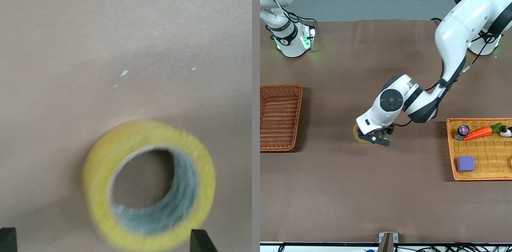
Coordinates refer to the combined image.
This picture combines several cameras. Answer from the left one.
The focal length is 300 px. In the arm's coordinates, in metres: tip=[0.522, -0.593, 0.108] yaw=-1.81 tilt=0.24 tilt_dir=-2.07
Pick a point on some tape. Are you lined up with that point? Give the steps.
Tape: at (98, 186)
Going straight down, the gripper lands at: (88, 203)
Gap right in the image ≈ 0.008 m
Gap up in the image ≈ 0.014 m
Image right, in the arm's axes = (cos(yaw), sin(yaw)) = (cos(-1.81), sin(-1.81)) = (-0.237, -0.972)
Image up, in the arm's axes = (-sin(yaw), cos(yaw)) = (0.972, -0.237)
Move = gap right * image right + gap up * image up = 0.008 * (-0.237, -0.972) + 0.014 * (0.972, -0.237) = (0.012, -0.011) m
Goal = tip + move = (0.522, -0.593) + (0.012, -0.011) = (0.534, -0.604) m
Length of the move = sqrt(0.012^2 + (-0.011)^2) = 0.016 m
Lined up (within 0.02 m)? 0.016 < 0.02, so yes
